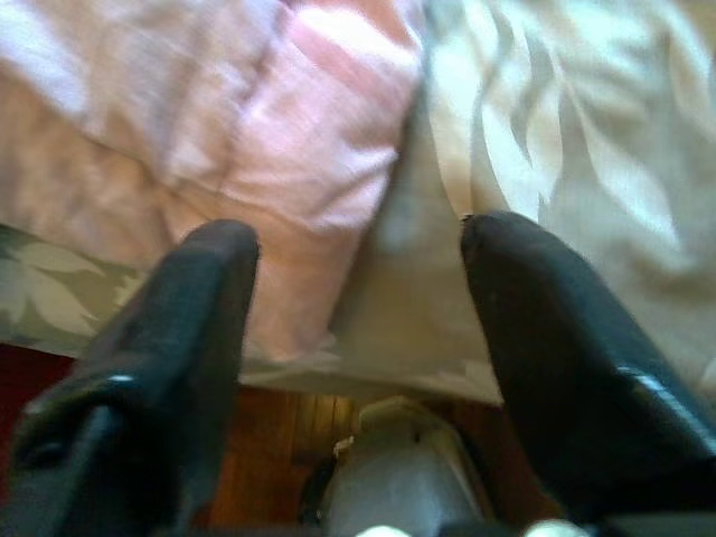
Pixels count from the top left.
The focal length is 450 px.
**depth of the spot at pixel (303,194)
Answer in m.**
Roughly 0.127 meters from the viewpoint.

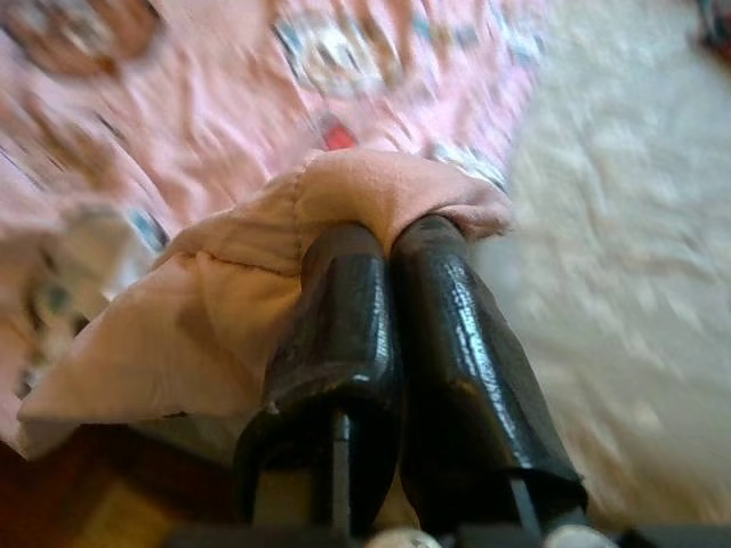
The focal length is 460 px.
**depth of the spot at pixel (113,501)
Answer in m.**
Roughly 0.820 meters from the viewpoint.

